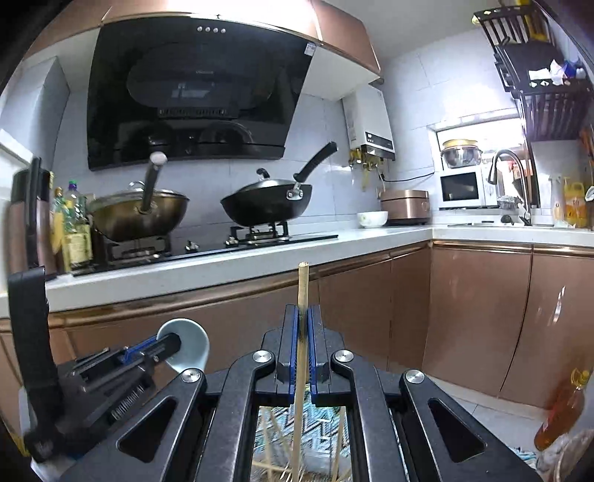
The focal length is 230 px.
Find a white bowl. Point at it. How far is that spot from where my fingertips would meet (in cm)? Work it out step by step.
Where the fingertips would meet: at (304, 315), depth ≈ 12.9 cm
White bowl: at (374, 218), depth ≈ 118.1 cm
Ahead = object depth − fingertip depth = 118.1 − 12.9 = 105.2 cm
Right of the fingertips ≈ 38.6 cm
Down from the fingertips ≈ -21.9 cm
Straight-line distance = √(ahead² + right² + down²) = √(105.2² + 38.6² + (-21.9)²) = 114.2 cm
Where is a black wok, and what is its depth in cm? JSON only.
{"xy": [267, 201], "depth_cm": 65.2}
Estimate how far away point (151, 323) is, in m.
0.324
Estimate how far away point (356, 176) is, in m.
1.368
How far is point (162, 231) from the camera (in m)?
0.557
